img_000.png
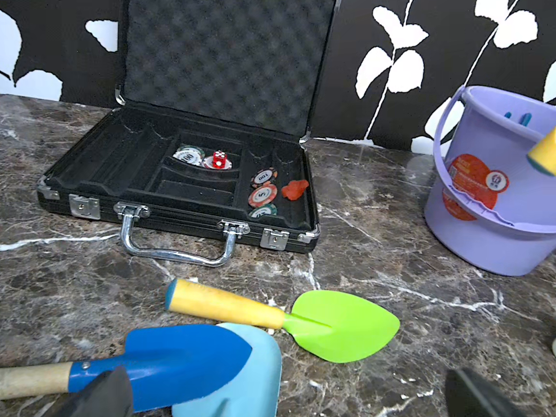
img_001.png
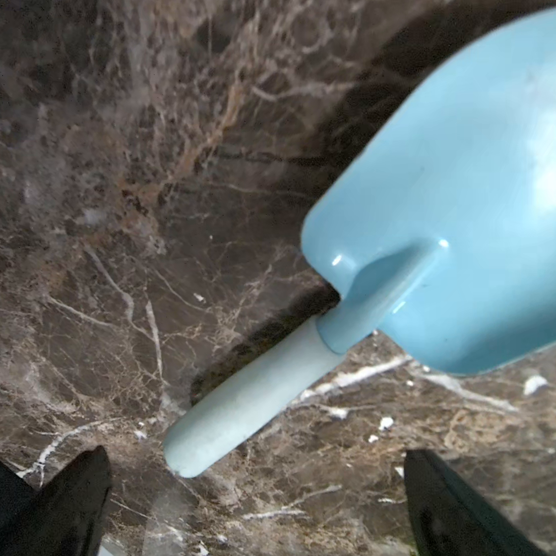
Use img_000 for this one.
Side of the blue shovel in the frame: left.
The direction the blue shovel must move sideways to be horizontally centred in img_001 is left.
